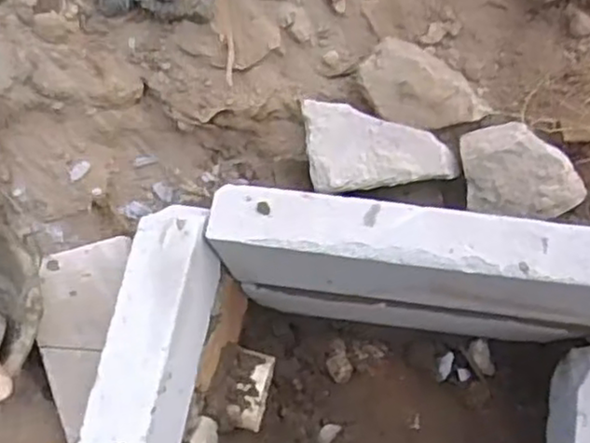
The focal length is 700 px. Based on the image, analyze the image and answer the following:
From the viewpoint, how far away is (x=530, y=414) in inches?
46.00

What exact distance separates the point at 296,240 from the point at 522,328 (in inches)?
16.21

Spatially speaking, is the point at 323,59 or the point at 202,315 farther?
the point at 323,59

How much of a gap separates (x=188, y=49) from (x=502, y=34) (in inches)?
17.32

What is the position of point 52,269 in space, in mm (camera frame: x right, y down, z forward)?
(-328, 65, 974)

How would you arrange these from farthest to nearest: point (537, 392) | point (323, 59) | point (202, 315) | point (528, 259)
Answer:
1. point (537, 392)
2. point (323, 59)
3. point (202, 315)
4. point (528, 259)

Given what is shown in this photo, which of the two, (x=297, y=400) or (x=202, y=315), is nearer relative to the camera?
(x=202, y=315)

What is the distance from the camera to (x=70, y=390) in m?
0.93

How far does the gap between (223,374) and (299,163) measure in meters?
0.33

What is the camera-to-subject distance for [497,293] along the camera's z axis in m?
0.99

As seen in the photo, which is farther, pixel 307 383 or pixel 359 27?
pixel 307 383

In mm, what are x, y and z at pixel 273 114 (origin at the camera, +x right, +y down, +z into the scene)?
(-31, -157, 1026)

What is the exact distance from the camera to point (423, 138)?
3.075 feet

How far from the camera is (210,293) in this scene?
0.93 meters

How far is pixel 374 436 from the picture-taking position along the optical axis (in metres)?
1.21

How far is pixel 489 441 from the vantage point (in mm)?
1157

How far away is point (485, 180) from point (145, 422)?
0.52m

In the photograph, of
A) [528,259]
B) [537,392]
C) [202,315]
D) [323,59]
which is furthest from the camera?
[537,392]

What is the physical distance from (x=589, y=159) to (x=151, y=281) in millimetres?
618

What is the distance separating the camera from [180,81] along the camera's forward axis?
3.230ft

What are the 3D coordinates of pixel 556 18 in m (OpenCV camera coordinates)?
(0.365, -0.283, 0.946)

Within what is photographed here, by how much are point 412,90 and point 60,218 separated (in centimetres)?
54.0

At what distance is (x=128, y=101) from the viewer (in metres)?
0.99
